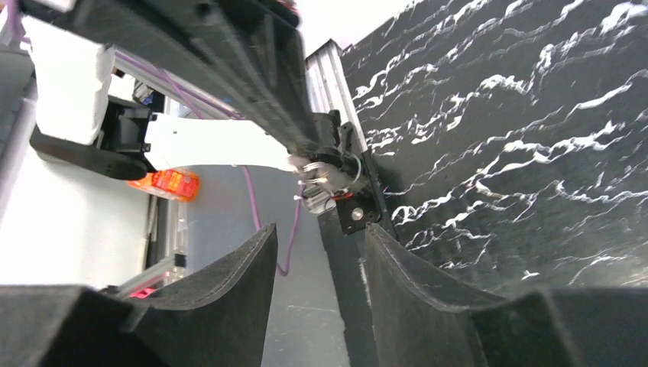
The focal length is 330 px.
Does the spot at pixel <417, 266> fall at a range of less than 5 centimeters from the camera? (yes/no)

No.

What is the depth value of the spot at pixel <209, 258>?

I'd say 71.6 centimeters.

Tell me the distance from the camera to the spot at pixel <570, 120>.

39.0 centimeters or so.

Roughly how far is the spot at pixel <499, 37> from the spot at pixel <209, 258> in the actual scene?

It comes to 67.1 centimeters.

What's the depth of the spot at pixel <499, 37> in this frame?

That's 48.0 centimeters.

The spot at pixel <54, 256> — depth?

Its depth is about 182.7 centimeters.

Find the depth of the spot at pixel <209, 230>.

Depth: 74.9 centimeters.

